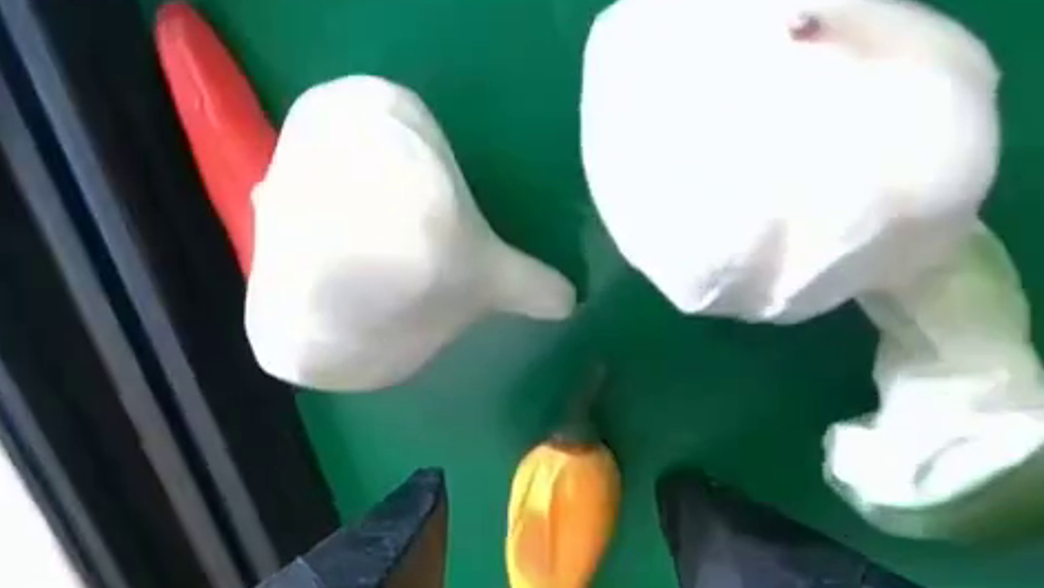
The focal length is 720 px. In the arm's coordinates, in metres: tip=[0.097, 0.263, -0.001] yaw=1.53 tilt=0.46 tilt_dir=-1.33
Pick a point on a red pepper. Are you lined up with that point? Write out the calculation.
Red pepper: pixel (213, 125)
Where the gripper would land: (562, 501)
Error right in the image ≈ -0.053 m
Error up in the image ≈ 0.053 m
Image right, in the arm's axes = (cos(yaw), sin(yaw)) = (cos(1.53), sin(1.53)) = (0.041, 0.999)
Image up, in the arm's axes = (-sin(yaw), cos(yaw)) = (-0.999, 0.041)
Move = error right · image right + error up · image up = -0.053 · (0.041, 0.999) + 0.053 · (-0.999, 0.041) = (-0.055, -0.051) m
Target = tip + move = (0.097, 0.263) + (-0.055, -0.051) = (0.042, 0.212) m
Length of the move = √((-0.055)² + (-0.051)²) = 0.075 m
Lined up (within 0.02 m)? 0.075 ≥ 0.02, so no
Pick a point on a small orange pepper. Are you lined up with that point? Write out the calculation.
Small orange pepper: pixel (557, 564)
Where the gripper would land: (562, 501)
Error right in the image ≈ 0.001 m
Error up in the image ≈ -0.009 m
Image right, in the arm's axes = (cos(yaw), sin(yaw)) = (cos(1.53), sin(1.53)) = (0.041, 0.999)
Image up, in the arm's axes = (-sin(yaw), cos(yaw)) = (-0.999, 0.041)
Move = error right · image right + error up · image up = 0.001 · (0.041, 0.999) + (-0.009) · (-0.999, 0.041) = (0.009, 0.001) m
Target = tip + move = (0.097, 0.263) + (0.009, 0.001) = (0.106, 0.264) m
Length of the move = √(0.009² + 0.001²) = 0.009 m
Lined up (within 0.02 m)? 0.009 < 0.02, so yes
